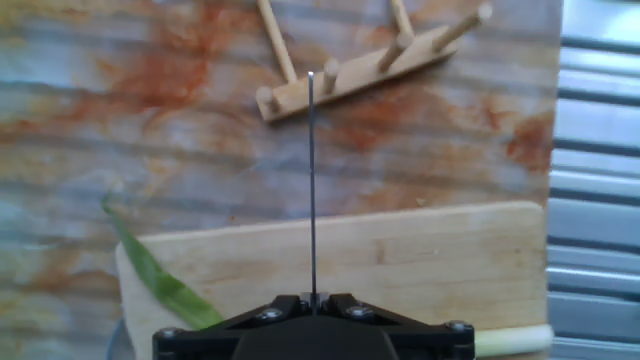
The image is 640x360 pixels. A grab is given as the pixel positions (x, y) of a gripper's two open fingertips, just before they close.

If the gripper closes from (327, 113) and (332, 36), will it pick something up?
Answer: Yes

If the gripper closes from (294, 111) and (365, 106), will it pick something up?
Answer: No

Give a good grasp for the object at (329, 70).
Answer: [[308, 78], [351, 78]]

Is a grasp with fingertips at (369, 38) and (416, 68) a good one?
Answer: Yes

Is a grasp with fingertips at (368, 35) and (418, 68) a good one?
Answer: Yes

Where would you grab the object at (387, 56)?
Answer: [[374, 40], [408, 69]]

